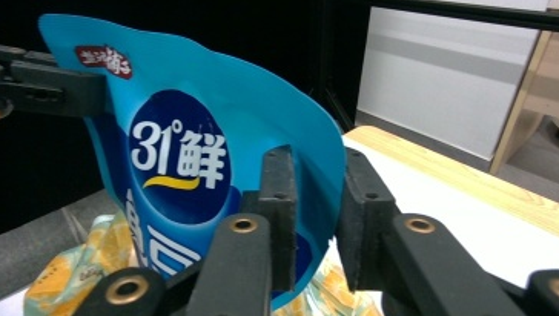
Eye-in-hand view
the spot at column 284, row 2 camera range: 53 in
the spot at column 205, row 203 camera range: 6 in
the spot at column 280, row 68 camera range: 59 in
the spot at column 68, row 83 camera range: 6 in
